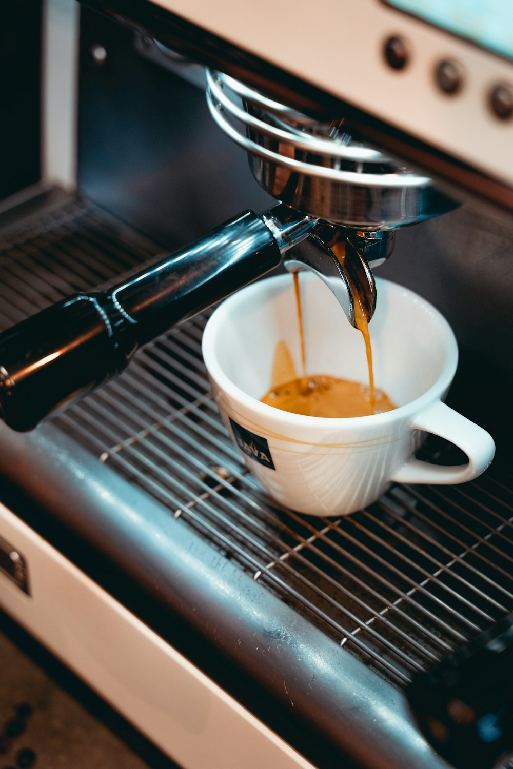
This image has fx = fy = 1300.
What is the Euclidean distance between the cup handle near (456, 436) and the black rectangular label on cup near (252, 445) (centimeters)? Return JSON. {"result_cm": 7.0}
Compute the depth of the black rectangular label on cup in camera coordinates. (in centimeters) Return JSON. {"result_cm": 44.7}
Compute the real length of the black rectangular label on cup. (in centimeters) Return JSON. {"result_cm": 2.4}
